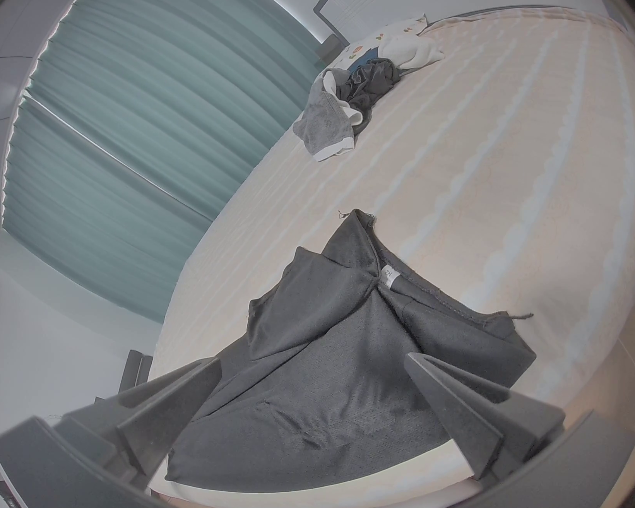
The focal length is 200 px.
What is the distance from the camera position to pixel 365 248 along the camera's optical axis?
0.652 feet

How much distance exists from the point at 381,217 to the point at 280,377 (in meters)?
0.215

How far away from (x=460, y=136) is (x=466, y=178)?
0.255 feet

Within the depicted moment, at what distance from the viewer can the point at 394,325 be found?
0.459 feet

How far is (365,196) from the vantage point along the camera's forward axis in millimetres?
268

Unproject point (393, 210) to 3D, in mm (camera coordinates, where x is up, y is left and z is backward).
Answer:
(50, -87, -220)

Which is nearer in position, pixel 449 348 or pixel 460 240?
pixel 449 348

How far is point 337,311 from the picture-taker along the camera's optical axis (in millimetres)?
177

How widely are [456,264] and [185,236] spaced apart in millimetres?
2010

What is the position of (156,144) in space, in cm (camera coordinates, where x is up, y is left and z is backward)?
(86.9, 124.5, -116.9)

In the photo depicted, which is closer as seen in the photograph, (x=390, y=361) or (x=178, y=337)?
(x=390, y=361)

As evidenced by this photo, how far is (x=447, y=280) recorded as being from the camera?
142 millimetres

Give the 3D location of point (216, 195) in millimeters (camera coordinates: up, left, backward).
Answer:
(502, 848, -1544)

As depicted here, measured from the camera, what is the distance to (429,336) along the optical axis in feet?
0.383

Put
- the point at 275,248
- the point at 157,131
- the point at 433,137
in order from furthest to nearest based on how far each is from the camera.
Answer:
the point at 157,131 > the point at 275,248 > the point at 433,137

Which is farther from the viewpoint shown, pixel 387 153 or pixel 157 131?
pixel 157 131

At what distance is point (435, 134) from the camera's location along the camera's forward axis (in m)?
0.228

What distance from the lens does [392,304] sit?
149 millimetres

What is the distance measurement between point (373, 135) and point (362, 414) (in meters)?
0.408

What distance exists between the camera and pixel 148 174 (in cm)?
125.9

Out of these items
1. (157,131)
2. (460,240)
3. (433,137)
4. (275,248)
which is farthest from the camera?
(157,131)

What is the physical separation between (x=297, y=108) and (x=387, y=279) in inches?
67.32

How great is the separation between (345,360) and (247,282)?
0.289 metres
